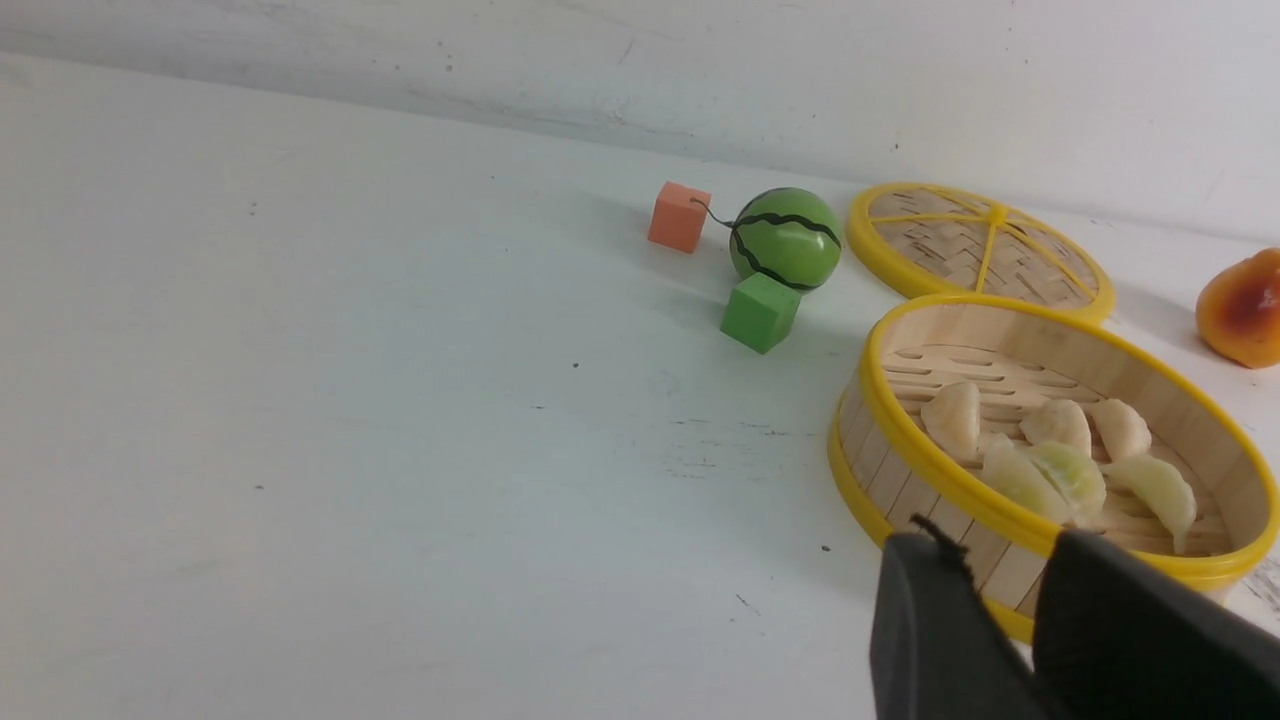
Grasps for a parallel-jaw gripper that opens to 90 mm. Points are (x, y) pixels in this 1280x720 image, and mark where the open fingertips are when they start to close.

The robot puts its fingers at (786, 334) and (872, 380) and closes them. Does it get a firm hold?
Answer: No

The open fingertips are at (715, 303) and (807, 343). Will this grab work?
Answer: Yes

